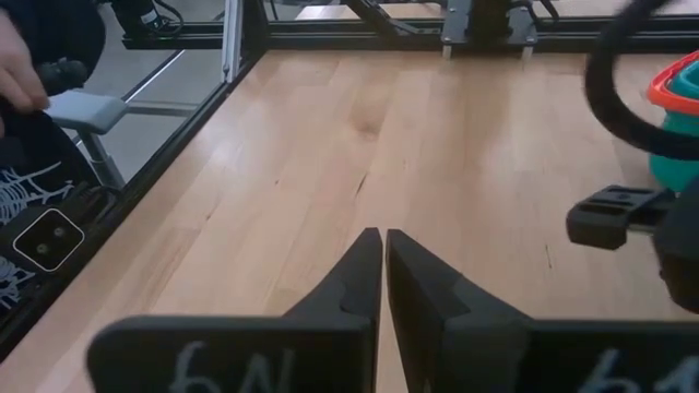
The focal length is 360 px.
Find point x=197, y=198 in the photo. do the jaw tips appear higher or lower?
Lower.
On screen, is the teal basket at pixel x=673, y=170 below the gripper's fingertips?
No.
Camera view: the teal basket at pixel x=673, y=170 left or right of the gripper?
Right.
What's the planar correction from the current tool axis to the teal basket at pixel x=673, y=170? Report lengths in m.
Right 0.253 m; down 0.026 m.
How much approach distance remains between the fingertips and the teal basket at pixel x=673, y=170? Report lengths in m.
Around 0.181 m.
